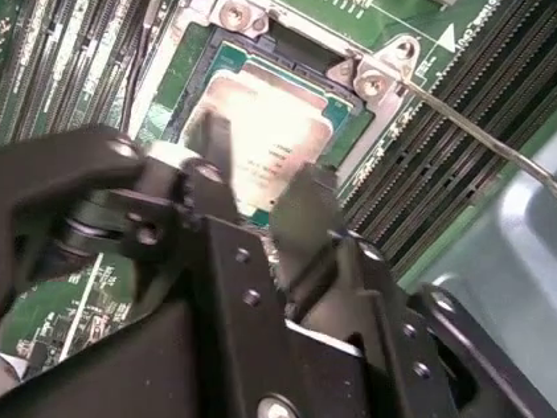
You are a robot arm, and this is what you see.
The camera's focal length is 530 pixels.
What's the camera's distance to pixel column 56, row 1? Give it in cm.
13.8 centimetres
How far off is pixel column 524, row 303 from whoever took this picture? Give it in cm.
17.2 centimetres
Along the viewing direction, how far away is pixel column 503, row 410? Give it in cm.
10.2 centimetres
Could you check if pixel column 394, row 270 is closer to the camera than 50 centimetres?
Yes
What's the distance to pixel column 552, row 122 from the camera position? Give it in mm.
180 millimetres
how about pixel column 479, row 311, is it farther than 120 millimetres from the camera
Yes
